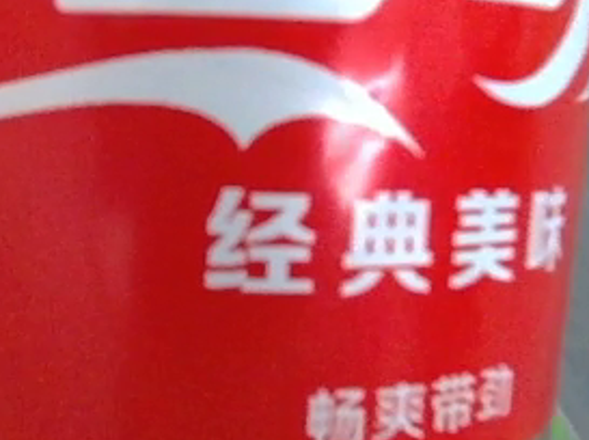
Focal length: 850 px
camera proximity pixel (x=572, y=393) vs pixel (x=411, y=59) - pixel (x=411, y=59)
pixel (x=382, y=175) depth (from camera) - 0.06 metres
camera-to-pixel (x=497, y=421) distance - 0.07 metres
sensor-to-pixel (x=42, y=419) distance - 0.05 metres
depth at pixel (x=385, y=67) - 0.05 metres
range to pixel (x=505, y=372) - 0.06 metres
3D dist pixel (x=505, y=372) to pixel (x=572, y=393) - 0.36 metres
